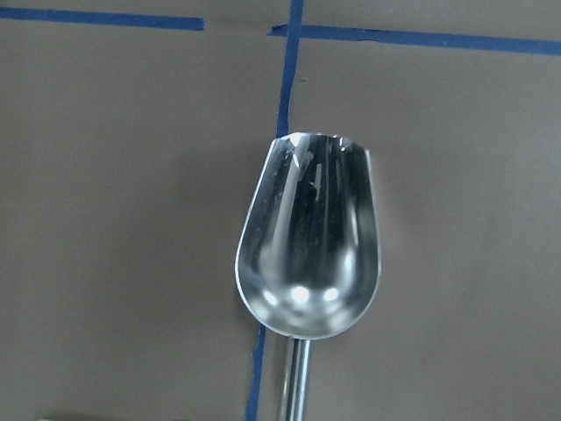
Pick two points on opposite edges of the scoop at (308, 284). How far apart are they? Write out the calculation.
Actual size ~ 18.1 cm
Edge pixels: (308, 133), (308, 367)
Apparent size = 367 - 133 = 234 px
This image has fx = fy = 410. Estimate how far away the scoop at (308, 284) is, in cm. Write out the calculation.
Distance from the camera = focal length * actual size / apparent size = 410 * 18.1 / 234 = 31.7 cm
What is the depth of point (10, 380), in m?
0.347
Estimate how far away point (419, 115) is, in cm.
30.7
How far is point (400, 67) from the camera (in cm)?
30.7
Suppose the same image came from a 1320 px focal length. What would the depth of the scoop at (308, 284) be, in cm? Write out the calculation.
Distance from the camera = focal length * actual size / apparent size = 1320 * 18.1 / 234 = 102.1 cm
